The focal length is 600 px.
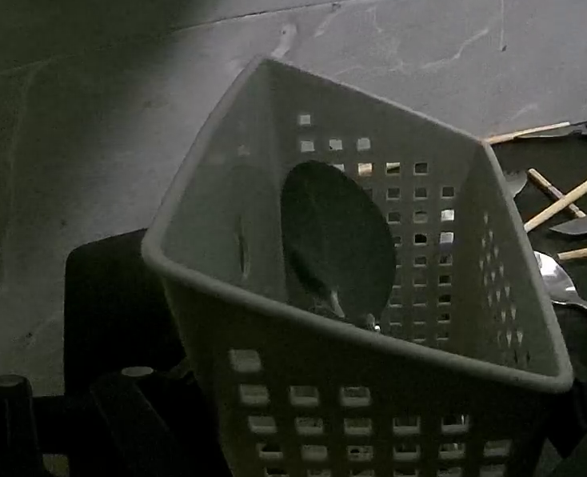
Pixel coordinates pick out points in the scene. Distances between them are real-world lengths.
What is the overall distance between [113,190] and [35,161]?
0.209ft

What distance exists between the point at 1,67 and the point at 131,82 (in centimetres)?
9.5

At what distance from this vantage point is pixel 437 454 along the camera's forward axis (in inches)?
4.45

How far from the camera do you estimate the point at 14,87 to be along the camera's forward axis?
0.375 meters

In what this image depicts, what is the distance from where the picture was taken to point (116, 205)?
44.3 centimetres

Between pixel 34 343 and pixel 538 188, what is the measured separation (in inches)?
17.18

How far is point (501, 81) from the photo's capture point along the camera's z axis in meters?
0.483

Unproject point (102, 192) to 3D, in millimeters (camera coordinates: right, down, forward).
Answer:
(-144, -33, 434)

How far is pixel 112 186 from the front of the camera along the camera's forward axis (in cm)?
43.4

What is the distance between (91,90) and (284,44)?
0.141 meters

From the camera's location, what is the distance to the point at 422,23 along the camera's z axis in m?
0.436

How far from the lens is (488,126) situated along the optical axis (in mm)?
504

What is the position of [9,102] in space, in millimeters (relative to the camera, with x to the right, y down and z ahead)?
(-200, -90, 378)

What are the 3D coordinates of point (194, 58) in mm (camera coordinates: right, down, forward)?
(-71, -124, 404)

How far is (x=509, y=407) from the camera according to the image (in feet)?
0.342

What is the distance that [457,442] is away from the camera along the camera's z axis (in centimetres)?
11.1
